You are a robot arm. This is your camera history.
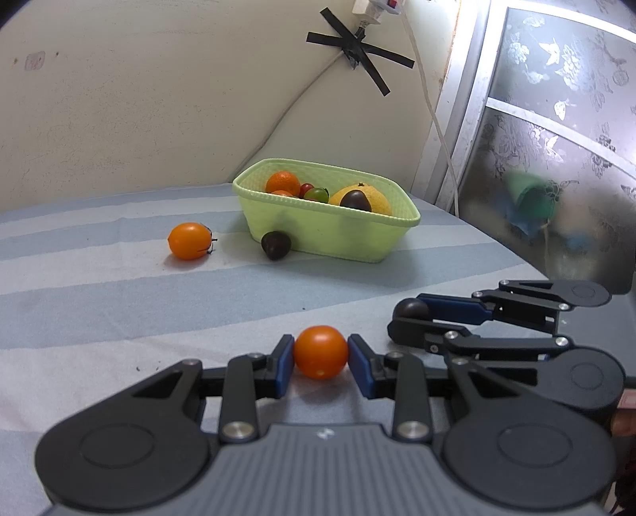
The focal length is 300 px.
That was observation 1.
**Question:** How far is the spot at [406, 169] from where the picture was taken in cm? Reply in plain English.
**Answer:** About 61.9 cm from the camera.

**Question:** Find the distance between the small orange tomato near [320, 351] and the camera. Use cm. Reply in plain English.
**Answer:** 14.0 cm, roughly.

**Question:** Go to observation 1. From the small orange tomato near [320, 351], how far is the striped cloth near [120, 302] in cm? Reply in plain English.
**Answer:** roughly 14.4 cm

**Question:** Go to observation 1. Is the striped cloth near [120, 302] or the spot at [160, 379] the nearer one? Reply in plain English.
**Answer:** I'd say the spot at [160, 379].

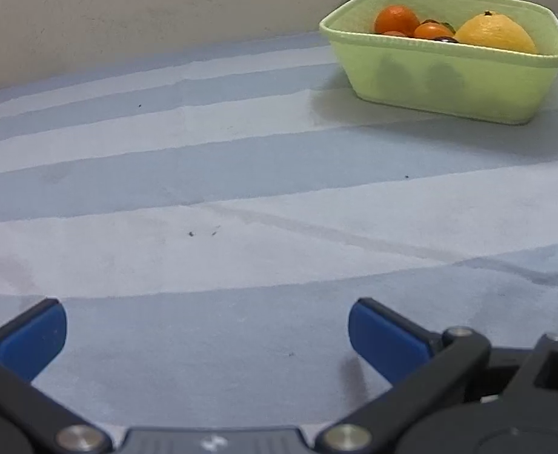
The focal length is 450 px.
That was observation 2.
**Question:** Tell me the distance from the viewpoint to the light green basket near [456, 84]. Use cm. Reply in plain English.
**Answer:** About 25.9 cm from the camera.

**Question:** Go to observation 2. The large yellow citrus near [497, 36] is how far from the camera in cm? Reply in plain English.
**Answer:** The depth is 24.8 cm.

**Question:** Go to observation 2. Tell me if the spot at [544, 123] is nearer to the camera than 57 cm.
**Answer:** Yes

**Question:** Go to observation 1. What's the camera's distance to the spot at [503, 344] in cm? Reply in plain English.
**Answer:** That's 12.7 cm.

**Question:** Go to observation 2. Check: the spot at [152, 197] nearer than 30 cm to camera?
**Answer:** Yes

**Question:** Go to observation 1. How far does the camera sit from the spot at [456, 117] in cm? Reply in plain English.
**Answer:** Depth: 54.0 cm.

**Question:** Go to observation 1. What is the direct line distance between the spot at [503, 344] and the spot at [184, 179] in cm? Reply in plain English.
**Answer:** Roughly 44.9 cm in a straight line.

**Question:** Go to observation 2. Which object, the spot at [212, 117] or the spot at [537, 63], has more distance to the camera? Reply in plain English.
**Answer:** The spot at [212, 117] is the more distant one.

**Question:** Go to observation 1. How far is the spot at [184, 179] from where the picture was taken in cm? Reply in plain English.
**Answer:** The spot at [184, 179] sits about 40.2 cm away.

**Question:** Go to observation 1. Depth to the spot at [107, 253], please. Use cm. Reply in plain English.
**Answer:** The depth is 20.9 cm.

